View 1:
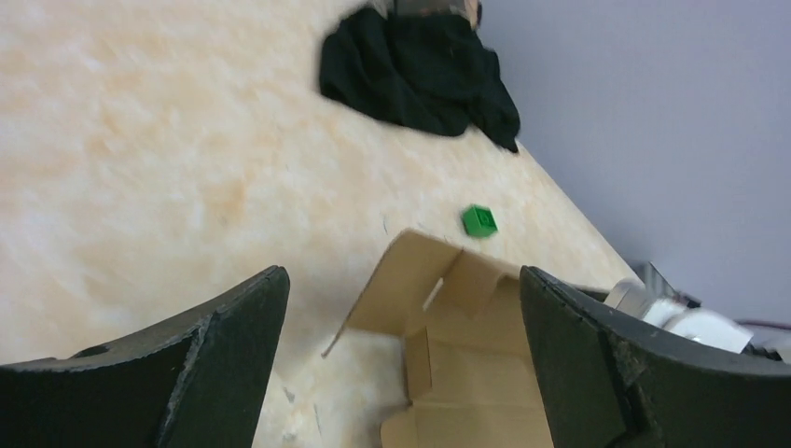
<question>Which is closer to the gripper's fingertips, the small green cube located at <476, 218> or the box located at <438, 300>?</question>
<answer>the box</answer>
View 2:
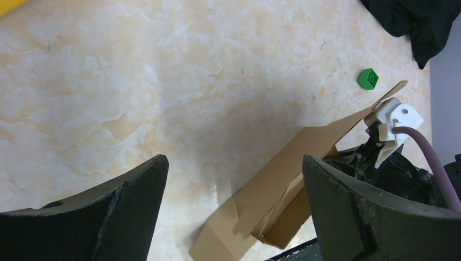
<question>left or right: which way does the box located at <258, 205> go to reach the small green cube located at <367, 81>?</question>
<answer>right</answer>
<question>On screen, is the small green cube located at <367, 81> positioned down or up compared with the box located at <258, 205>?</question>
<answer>up</answer>
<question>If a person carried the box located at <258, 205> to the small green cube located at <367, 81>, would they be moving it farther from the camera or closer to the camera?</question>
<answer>farther</answer>
